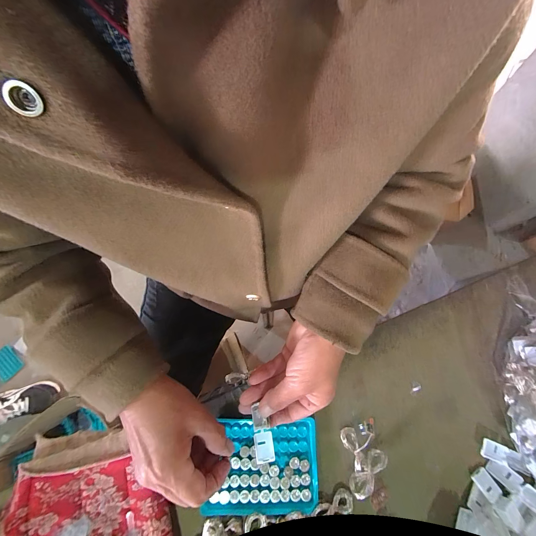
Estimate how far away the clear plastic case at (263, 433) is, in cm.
26.7
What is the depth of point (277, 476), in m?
0.28
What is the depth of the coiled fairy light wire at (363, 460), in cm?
28.2
